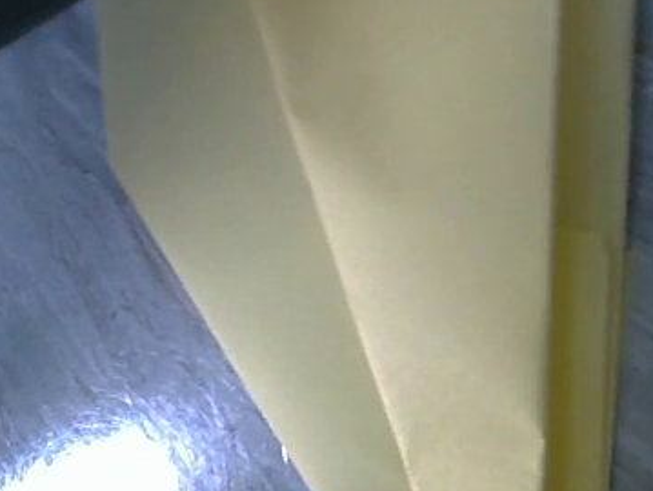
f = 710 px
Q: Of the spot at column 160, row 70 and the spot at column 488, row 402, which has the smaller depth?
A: The spot at column 488, row 402
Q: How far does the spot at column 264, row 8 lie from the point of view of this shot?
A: Approx. 4.1 inches
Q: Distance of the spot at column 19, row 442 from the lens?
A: Approx. 8.9 inches
